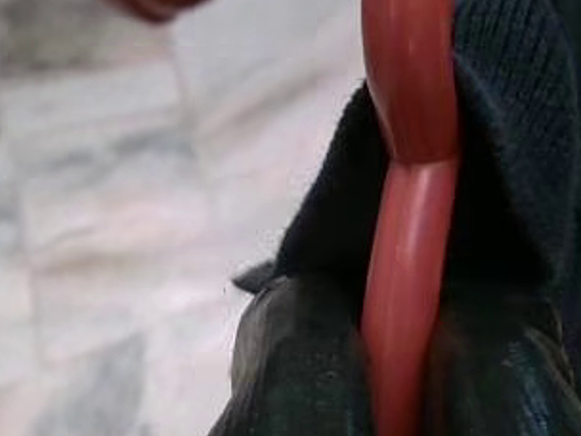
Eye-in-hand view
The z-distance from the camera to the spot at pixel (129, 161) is 1177 millimeters.
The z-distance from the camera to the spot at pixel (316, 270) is 88 millimeters.
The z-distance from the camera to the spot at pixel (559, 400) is 62 millimeters.
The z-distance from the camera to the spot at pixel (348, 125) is 85 millimeters.
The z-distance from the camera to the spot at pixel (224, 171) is 1132 millimeters.
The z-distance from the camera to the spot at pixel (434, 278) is 75 millimeters.
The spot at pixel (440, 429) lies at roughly 64 millimeters from the camera.
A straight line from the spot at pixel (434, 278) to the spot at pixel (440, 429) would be 17 millimeters long.
